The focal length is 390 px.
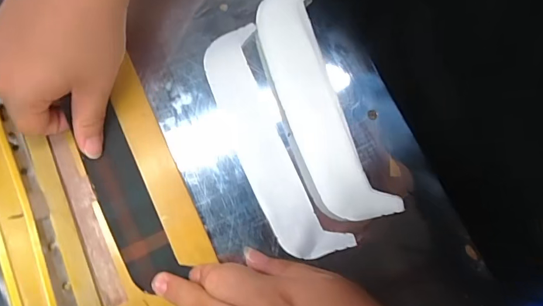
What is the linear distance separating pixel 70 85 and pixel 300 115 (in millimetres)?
174

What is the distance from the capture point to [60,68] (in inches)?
9.34

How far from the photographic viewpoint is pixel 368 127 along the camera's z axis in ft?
1.12

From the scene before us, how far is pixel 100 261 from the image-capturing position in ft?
0.93

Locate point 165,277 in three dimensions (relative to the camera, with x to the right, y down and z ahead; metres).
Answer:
(-0.077, 0.090, 0.280)

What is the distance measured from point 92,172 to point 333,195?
187mm

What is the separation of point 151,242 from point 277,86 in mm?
159

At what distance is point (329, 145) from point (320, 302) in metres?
0.12

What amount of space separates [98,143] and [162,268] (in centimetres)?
10.6

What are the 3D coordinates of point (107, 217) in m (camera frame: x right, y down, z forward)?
(-0.125, 0.049, 0.286)

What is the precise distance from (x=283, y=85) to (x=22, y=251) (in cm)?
22.7

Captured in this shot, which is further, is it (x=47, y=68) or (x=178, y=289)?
(x=178, y=289)

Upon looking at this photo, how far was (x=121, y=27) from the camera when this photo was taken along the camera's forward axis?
25.9 centimetres

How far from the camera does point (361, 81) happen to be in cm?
34.2

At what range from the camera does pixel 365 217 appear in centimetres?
30.3

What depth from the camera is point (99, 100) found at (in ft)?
0.88

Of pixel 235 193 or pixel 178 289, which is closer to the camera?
pixel 178 289

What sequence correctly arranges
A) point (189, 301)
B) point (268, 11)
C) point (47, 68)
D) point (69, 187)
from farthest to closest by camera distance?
point (268, 11) → point (69, 187) → point (189, 301) → point (47, 68)

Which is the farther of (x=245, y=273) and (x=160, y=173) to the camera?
(x=160, y=173)

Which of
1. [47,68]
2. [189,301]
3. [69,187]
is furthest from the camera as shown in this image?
[69,187]

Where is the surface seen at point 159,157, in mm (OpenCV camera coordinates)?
(-89, 3, 302)

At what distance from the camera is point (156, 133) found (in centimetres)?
30.5

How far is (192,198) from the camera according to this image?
301mm
